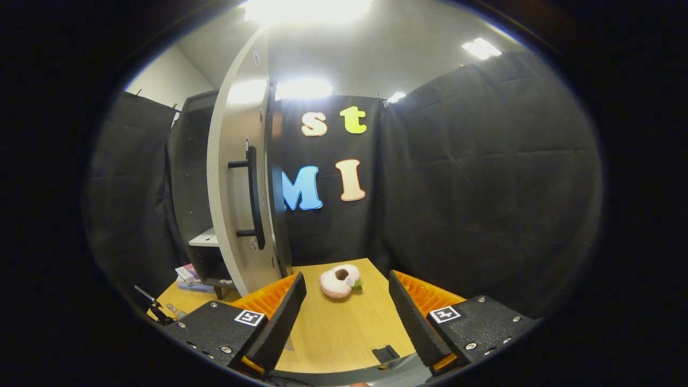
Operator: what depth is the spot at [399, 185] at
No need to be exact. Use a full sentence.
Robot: Seen from the camera, the spot at [399, 185] lies at a depth of 0.95 meters.
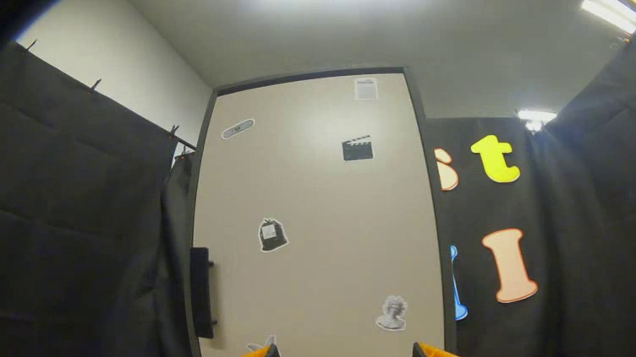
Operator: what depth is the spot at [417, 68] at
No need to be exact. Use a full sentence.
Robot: Seen from the camera, the spot at [417, 68] lies at a depth of 2.20 meters.
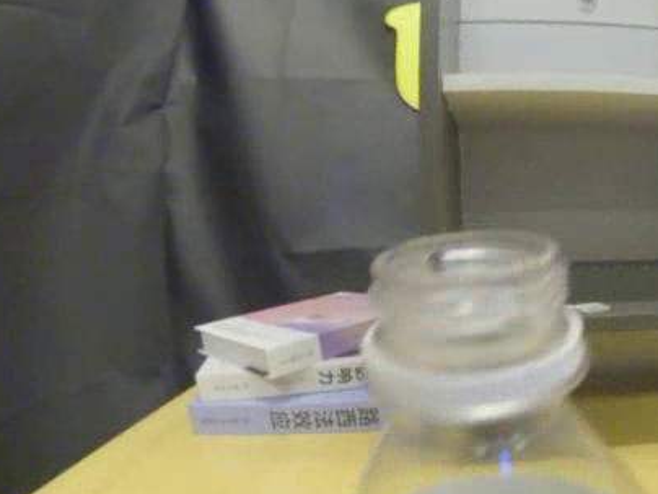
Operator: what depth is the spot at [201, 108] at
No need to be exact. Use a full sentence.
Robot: Seen from the camera, the spot at [201, 108] lies at a depth of 1.17 meters.
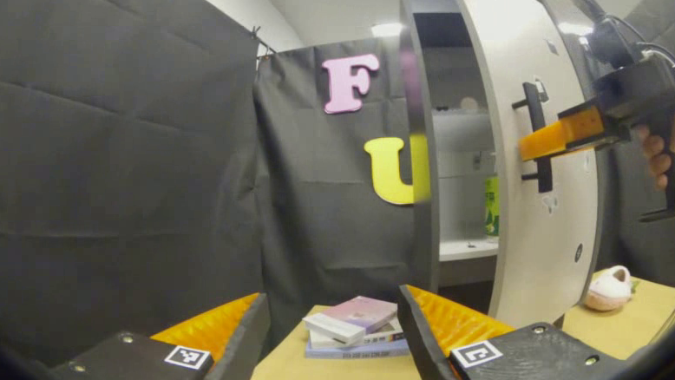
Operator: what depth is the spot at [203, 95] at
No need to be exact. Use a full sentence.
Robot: Seen from the camera, the spot at [203, 95] lies at a depth of 0.97 meters.
